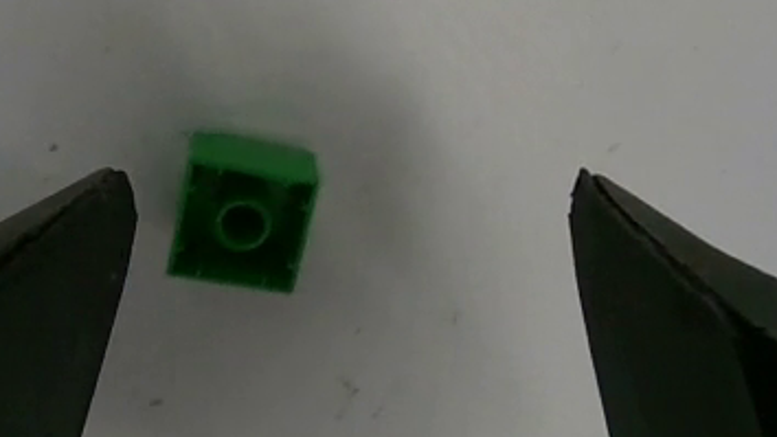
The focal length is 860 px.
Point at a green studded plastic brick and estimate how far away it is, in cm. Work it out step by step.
Position in the image: (246, 189)
Endpoints: (233, 283), (258, 138)
Span in the image = √((258 - 233)² + (283 - 138)²) = 147 px
Real span ≈ 3.6 cm
Depth = focal length · real span / span in the image = 860 · 3.6 / 147 = 21.1 cm
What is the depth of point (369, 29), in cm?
22.0
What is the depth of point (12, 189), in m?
0.22
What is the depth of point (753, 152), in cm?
24.9
